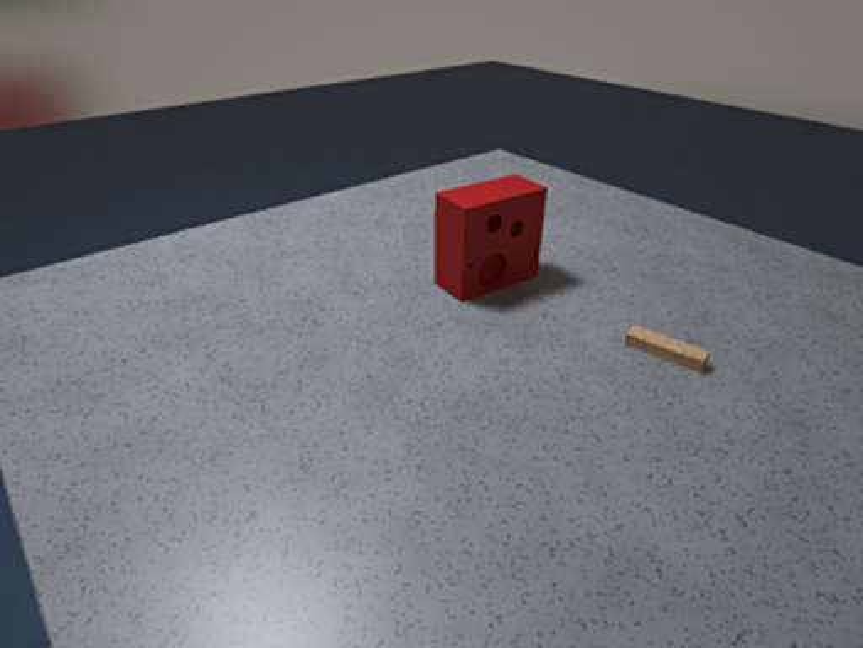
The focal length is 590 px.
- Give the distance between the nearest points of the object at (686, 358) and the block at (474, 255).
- 16.2 centimetres
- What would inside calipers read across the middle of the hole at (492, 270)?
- 4.5 centimetres
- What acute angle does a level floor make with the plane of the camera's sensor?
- 57°
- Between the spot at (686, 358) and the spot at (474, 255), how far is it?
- 25.7 centimetres
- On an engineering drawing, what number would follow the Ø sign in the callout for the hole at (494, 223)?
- 2.3 centimetres
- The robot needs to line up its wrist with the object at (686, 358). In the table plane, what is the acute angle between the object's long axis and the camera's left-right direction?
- 39°
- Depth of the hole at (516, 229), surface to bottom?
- 1.2 centimetres
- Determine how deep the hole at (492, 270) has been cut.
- 1.6 centimetres
